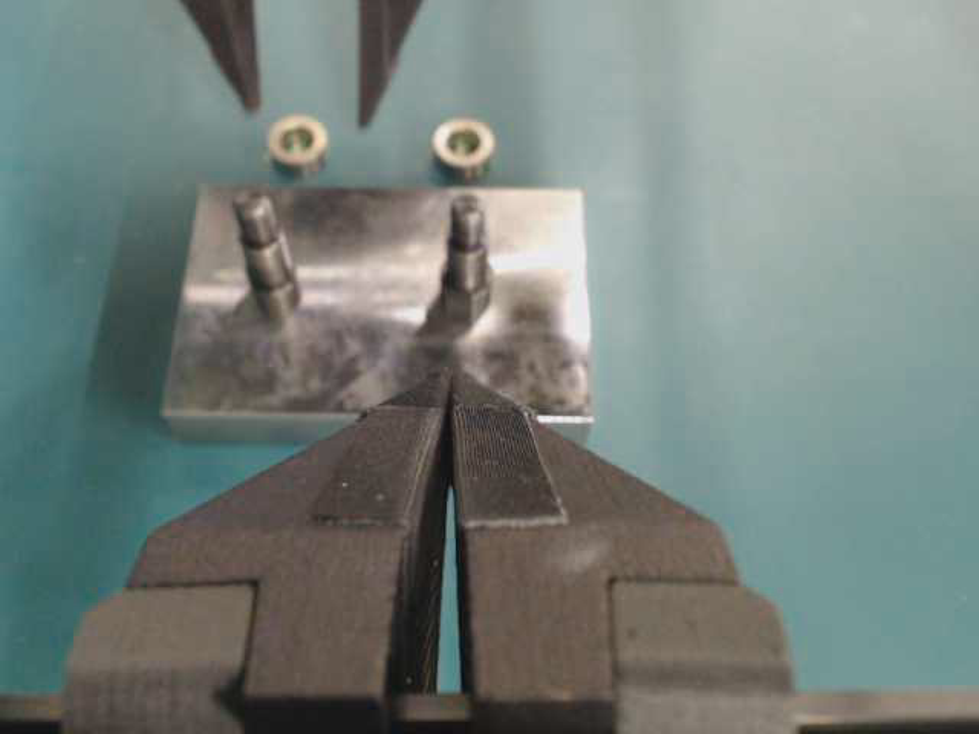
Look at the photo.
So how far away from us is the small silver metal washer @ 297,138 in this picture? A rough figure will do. Maybe 41 centimeters.
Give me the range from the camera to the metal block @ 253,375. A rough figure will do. Its depth is about 33 centimeters.
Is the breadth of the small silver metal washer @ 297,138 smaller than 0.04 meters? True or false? true
